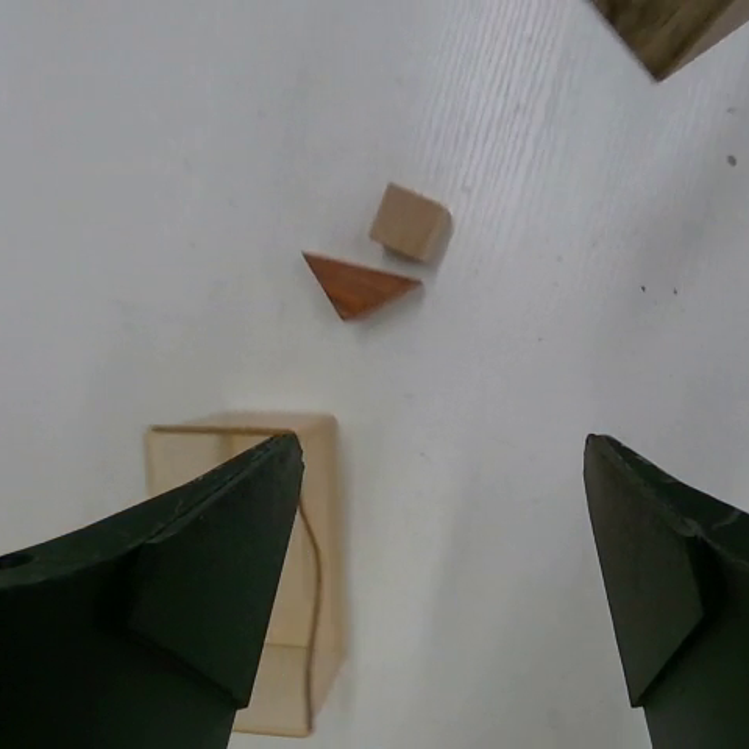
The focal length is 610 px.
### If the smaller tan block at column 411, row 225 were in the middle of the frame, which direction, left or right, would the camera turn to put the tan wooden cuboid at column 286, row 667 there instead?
left

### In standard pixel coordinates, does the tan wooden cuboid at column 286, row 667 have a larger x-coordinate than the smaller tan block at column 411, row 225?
no

